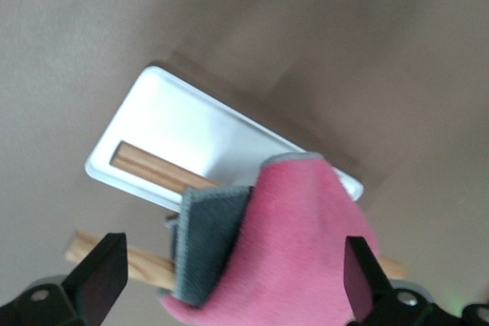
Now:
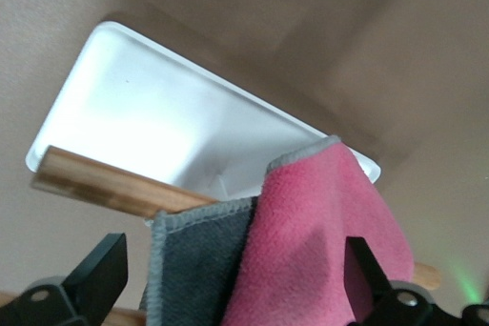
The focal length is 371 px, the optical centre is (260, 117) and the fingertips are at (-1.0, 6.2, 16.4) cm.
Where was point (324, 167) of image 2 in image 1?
[304, 169]
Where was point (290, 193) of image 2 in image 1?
[275, 181]
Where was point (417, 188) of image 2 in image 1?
[399, 207]
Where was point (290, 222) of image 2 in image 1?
[275, 201]
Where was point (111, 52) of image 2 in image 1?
[152, 88]
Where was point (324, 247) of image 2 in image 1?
[301, 223]
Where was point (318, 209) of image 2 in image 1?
[296, 195]
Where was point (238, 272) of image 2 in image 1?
[238, 234]
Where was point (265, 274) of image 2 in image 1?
[257, 234]
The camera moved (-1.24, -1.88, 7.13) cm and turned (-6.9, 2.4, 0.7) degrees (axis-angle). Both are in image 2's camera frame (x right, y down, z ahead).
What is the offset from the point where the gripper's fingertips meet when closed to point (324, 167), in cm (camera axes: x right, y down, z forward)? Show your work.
Same point in image 1: (304, 169)
Lens distortion: small
With the camera's turn undone = (304, 169) rotated by (6.9, -2.4, -0.7) degrees = (288, 123)
Disparity in y = 123 - 167 = -44 px
Pixels from centre = 123 - 117 = 6 px
Depth = (focal length * move down - pixels from centre * move ahead) / disparity = (371 * (-1.88) - 6 * 7.13) / (-44) = (-697.48 - 42.78) / (-44) = -740.26 / (-44) = 16.8 cm
Right of the camera = (x - centre x) * depth / focal length = (324 - 260) * 16.8 / 371 = 2.9 cm
Down from the camera = (y - centre y) * depth / focal length = (167 - 117) * 16.8 / 371 = 2.3 cm
Offset = (right, down, depth) - fingertips = (2.9, 2.3, 16.8) - (-1.0, 6.2, 16.4) = (3.9, -3.9, 0.4) cm
Is that point where the fingertips would close? no
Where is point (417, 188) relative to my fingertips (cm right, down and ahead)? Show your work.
Same point in image 1: (399, 207)
Lens distortion: small
With the camera's turn undone = (399, 207) rotated by (6.9, -2.4, -0.7) degrees = (380, 158)
Disparity in x = 380 - 417 = -37 px
Pixels from centre = 380 - 260 = 120 px
Depth = (focal length * move right - pixels from centre * move ahead) / disparity = (371 * (-1.24) - 120 * 7.13) / (-37) = (-460.04 - 855.6) / (-37) = -1315.64 / (-37) = 35.6 cm
Right of the camera ≈ 15.3 cm
Down from the camera ≈ 6.9 cm
Offset = (right, down, depth) - fingertips = (15.3, 6.9, 35.6) - (-1.0, 6.2, 16.4) = (16.3, 0.7, 19.2) cm
Is that point where the fingertips would close? no
